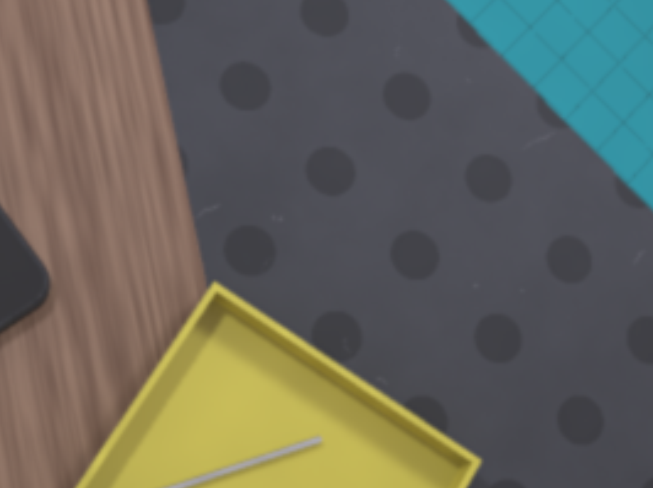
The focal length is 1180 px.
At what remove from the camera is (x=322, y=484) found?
1.365ft

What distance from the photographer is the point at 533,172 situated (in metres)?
0.474

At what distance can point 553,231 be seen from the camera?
1.538ft

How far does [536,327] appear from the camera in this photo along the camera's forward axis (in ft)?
1.497

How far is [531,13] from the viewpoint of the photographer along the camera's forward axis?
1.354 m

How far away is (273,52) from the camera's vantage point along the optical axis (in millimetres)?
460
